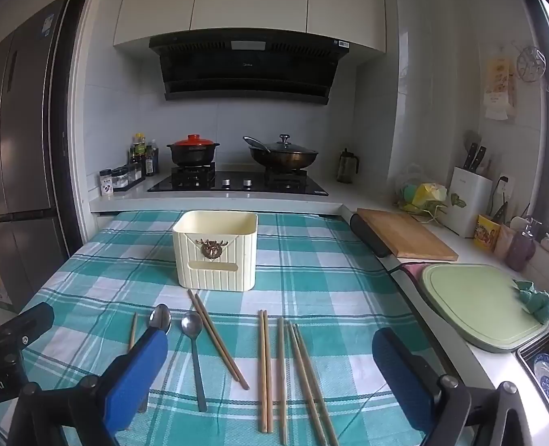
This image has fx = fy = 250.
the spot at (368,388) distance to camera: 28.0 cm
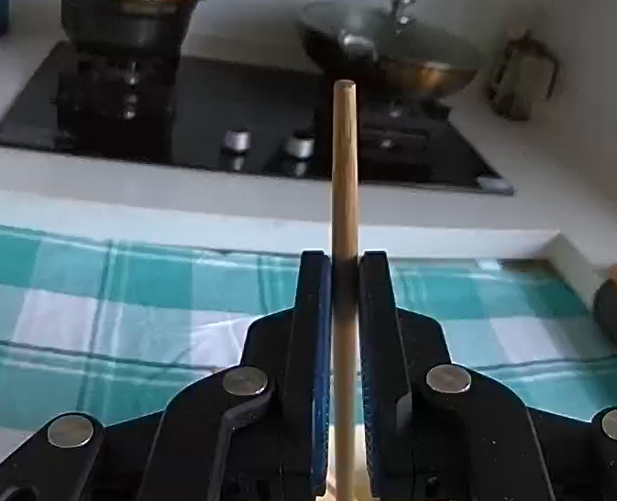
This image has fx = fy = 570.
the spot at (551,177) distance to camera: 92.7 cm
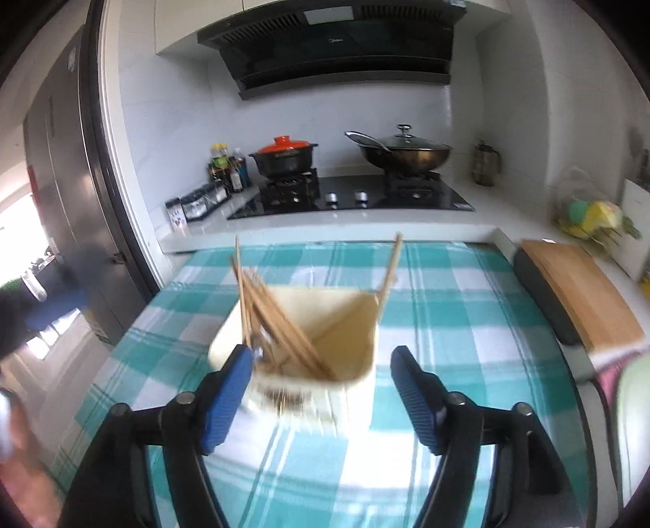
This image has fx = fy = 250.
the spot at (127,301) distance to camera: 88.4 cm
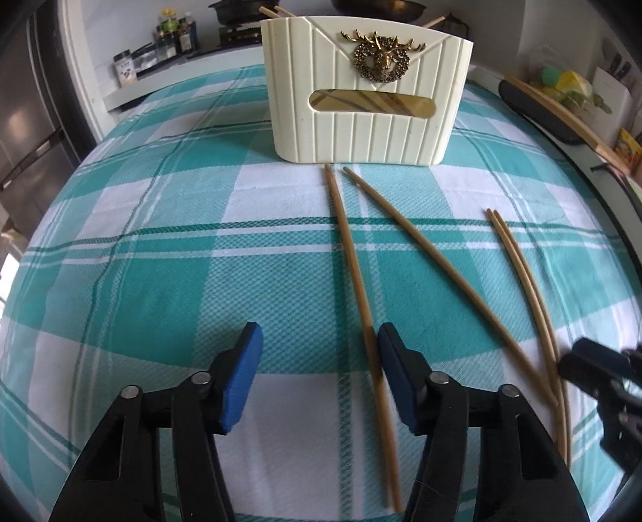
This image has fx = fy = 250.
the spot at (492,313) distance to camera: 12.5 cm
